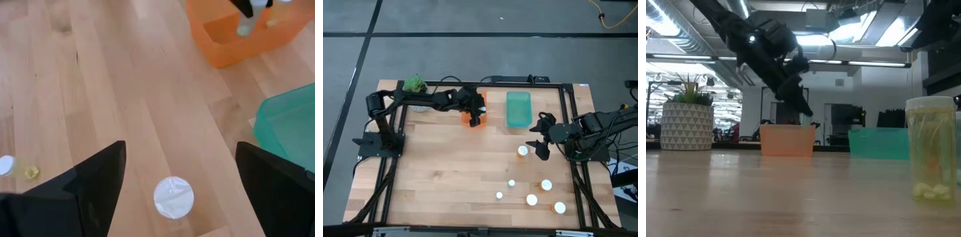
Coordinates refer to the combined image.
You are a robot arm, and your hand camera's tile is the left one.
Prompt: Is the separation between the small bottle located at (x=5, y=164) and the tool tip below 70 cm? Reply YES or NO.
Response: YES

